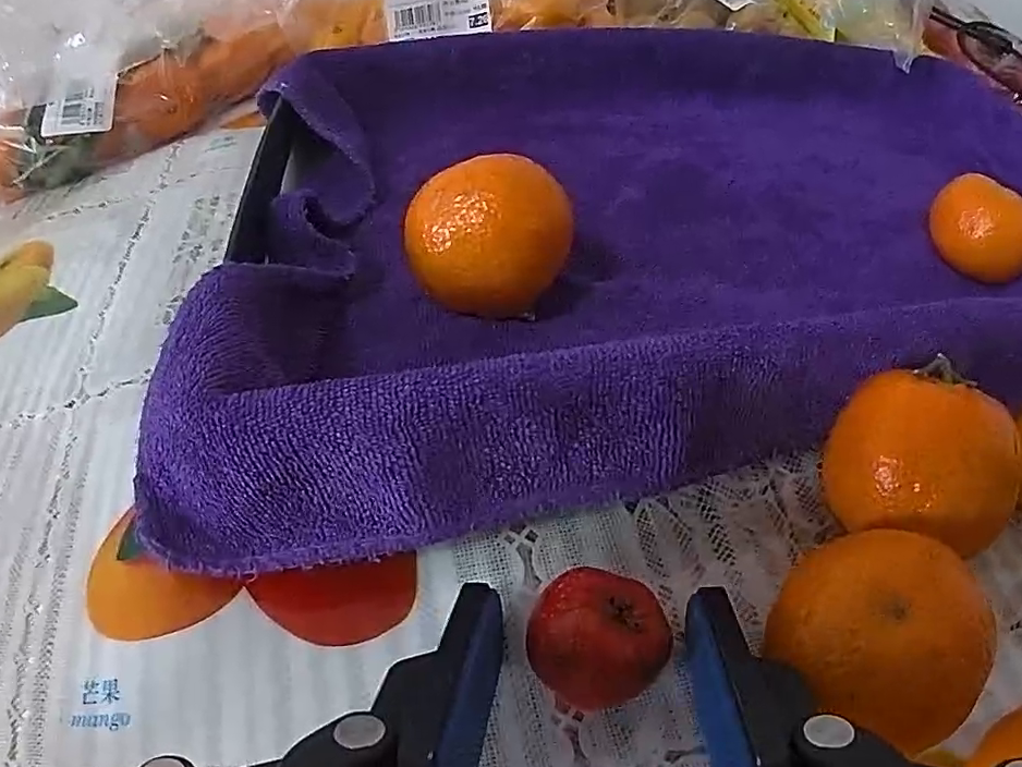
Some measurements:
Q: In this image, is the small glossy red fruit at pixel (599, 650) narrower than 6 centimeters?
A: Yes.
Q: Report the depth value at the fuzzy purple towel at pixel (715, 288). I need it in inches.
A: Approximately 7.3 inches.
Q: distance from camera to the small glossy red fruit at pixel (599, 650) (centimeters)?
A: Around 10.5 centimeters.
